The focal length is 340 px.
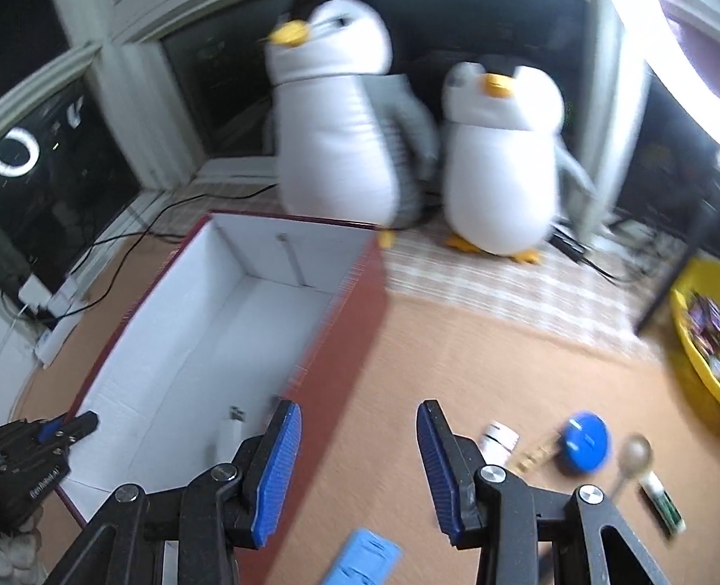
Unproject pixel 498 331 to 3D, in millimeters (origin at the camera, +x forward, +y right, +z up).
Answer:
(297, 130, -35)

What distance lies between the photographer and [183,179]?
59.8cm

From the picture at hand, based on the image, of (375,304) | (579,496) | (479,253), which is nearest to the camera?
(579,496)

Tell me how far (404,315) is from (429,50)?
30.8cm

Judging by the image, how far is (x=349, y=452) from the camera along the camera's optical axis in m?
0.25

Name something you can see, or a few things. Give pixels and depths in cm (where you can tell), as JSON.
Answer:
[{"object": "blue round lid", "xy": [586, 440], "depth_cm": 20.2}, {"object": "glue stick", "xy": [662, 503]}, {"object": "white plug adapter", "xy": [230, 432], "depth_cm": 23.6}, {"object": "yellow bowl", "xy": [706, 391]}, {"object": "spoon", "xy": [632, 459], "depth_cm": 19.2}, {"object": "small white jar", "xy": [501, 437], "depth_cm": 22.7}]

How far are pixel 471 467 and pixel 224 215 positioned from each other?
0.31 m

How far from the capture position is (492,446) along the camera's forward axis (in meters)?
0.22

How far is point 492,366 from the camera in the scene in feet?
0.91

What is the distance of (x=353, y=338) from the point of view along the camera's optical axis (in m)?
0.25

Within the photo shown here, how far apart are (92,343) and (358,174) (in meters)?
0.43

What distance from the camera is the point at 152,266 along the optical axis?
452mm

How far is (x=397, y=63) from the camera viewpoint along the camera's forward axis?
0.937ft

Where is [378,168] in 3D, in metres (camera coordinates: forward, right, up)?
(0.327, 0.019, 0.126)

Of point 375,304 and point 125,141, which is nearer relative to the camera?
point 375,304

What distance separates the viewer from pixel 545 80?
8.67 inches

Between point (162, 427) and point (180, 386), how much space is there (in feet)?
0.16

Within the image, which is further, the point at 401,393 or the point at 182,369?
the point at 182,369
